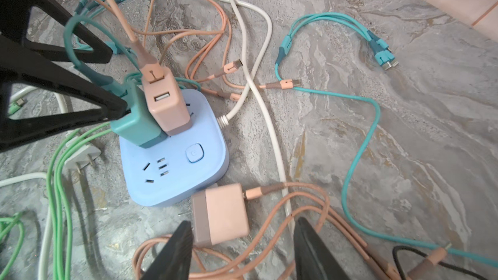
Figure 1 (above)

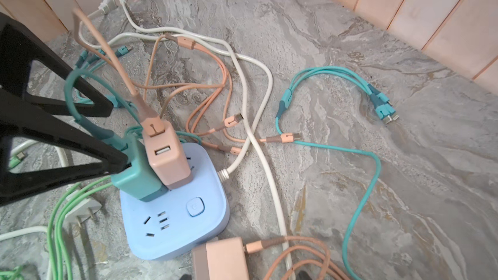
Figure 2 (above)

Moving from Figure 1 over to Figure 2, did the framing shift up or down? Up
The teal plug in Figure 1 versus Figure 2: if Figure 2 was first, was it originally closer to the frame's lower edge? Yes
